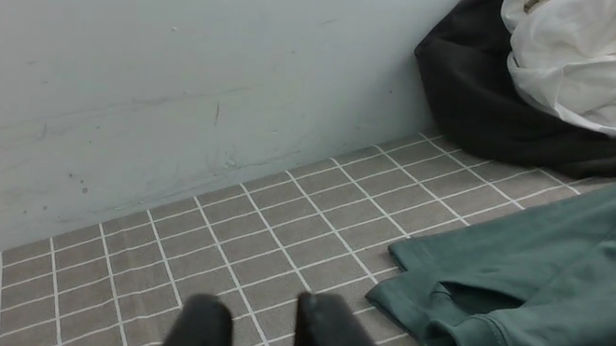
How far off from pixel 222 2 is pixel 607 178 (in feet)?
1.18

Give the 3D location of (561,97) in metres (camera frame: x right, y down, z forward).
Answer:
(0.215, -0.065, 0.735)

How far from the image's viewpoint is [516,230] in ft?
2.16

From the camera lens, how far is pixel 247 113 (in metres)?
0.81

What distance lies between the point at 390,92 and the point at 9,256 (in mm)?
405

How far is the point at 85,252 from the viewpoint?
77.6 centimetres

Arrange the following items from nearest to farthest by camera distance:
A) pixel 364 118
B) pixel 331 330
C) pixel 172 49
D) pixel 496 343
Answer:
pixel 331 330 < pixel 496 343 < pixel 172 49 < pixel 364 118

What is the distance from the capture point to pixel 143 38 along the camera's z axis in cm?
73.6

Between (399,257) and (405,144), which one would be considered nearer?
(399,257)

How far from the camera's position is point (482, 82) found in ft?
2.56

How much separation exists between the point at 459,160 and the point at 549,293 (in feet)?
0.91

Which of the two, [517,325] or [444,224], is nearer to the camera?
[517,325]

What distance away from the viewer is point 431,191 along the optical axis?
30.27 inches

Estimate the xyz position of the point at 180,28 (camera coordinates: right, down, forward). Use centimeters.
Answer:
(-11.4, -12.9, 74.3)

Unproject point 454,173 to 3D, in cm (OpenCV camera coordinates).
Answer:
(13.4, 0.1, 79.0)

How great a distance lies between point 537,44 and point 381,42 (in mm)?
144

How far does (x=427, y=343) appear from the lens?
557 millimetres

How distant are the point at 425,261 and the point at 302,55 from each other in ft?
0.81

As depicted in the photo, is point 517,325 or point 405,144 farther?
point 405,144

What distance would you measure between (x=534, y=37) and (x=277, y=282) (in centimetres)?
31.4

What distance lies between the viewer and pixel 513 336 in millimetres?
490

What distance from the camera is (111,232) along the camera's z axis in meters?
0.80

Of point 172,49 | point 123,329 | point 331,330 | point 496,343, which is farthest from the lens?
point 172,49
